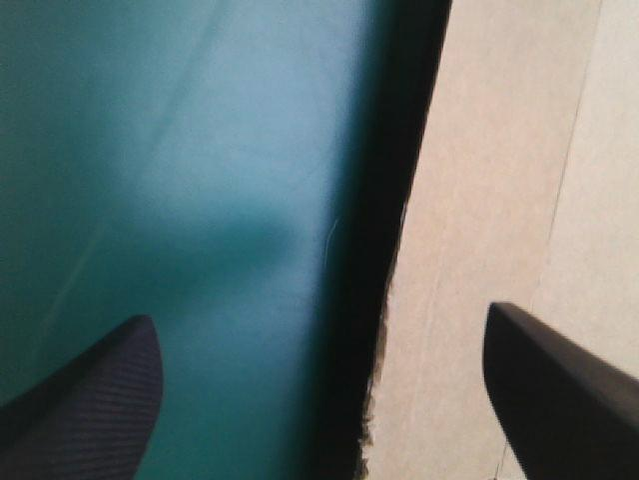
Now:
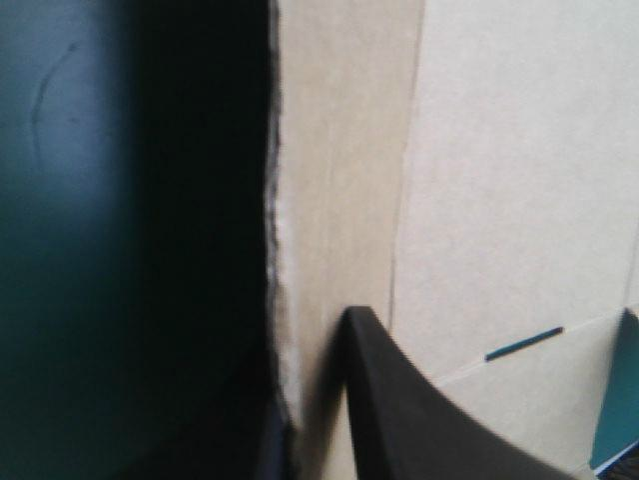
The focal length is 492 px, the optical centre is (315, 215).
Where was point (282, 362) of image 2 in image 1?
on the gripper
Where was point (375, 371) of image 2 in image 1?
on the gripper
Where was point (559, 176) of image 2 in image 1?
out of view
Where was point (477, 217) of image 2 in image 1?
[589, 344]
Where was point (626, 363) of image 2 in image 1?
out of view
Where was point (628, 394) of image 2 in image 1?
out of view
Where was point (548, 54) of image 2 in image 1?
out of view
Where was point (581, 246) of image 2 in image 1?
out of view
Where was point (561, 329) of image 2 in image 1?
out of view
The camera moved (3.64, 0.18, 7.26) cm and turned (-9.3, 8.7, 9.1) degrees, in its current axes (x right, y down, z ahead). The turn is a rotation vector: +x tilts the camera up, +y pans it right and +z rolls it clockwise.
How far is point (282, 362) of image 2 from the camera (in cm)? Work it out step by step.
Same point in image 1: it moves with the camera, so can't triangulate
Estimated depth ≈ 9.0 cm
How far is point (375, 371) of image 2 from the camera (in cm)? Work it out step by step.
Same point in image 1: it moves with the camera, so can't triangulate
Estimated depth ≈ 8.6 cm
